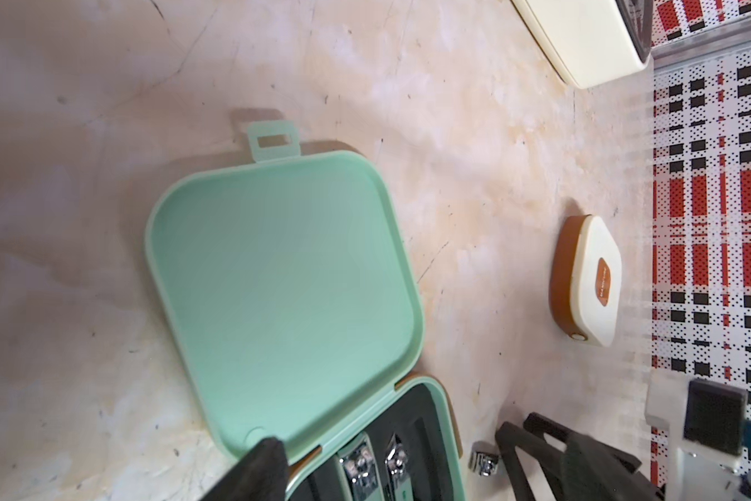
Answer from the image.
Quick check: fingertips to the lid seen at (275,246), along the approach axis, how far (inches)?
Approx. 2.9 in

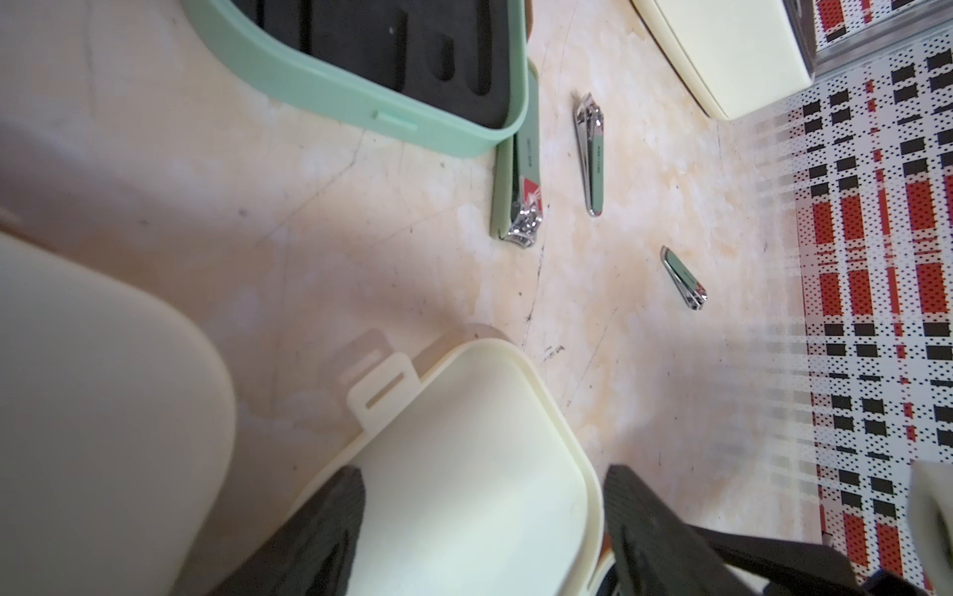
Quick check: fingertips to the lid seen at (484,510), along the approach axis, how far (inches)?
Approx. 0.6 in

